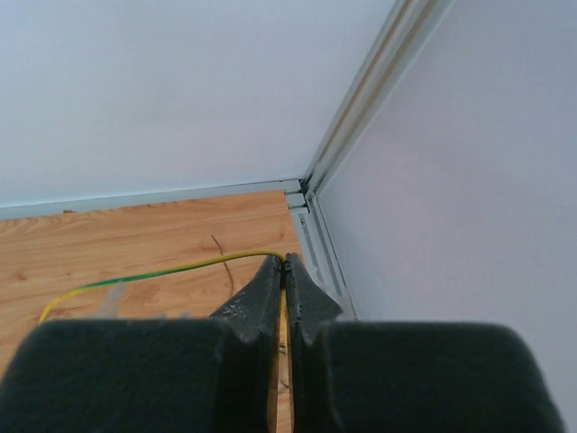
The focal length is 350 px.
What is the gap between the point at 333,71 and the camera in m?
0.444

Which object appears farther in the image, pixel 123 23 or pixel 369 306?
pixel 369 306

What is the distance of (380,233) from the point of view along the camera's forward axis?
49.6 centimetres

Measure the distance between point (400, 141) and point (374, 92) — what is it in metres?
0.076

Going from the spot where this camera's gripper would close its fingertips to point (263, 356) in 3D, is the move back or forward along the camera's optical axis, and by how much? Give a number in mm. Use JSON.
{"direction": "back", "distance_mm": 103}

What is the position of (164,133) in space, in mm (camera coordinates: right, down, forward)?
(-161, -106, 464)

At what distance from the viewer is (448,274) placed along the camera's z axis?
0.382 m

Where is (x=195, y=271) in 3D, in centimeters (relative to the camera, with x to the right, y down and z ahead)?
(-13.6, 8.6, 52.4)

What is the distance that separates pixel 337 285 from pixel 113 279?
0.348 metres

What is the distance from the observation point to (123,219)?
53.4 centimetres

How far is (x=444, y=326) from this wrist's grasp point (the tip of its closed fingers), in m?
0.117

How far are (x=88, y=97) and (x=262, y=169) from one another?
0.954ft

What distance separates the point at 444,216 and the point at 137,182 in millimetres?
437

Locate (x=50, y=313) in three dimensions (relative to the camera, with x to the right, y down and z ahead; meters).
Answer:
(-0.309, 0.130, 0.454)

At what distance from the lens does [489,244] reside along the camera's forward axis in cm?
32.8

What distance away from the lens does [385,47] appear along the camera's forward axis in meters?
0.402

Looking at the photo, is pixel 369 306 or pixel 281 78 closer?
pixel 281 78

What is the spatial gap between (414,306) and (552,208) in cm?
21.7

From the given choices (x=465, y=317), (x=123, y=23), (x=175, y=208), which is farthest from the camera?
(x=175, y=208)

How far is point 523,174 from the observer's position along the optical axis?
0.945 feet

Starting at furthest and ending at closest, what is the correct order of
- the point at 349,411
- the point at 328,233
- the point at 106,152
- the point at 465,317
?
the point at 328,233 > the point at 106,152 > the point at 465,317 > the point at 349,411

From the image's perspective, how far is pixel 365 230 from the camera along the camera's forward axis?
53.1 centimetres

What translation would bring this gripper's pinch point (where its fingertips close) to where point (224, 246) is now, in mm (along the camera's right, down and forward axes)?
(-91, 32, 405)

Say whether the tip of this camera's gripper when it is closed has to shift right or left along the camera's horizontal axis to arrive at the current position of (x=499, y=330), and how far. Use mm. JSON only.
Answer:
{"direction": "right", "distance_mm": 28}

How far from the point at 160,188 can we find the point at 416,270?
0.408 meters

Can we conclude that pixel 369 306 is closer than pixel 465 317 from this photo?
No

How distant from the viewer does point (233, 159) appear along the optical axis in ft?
1.825
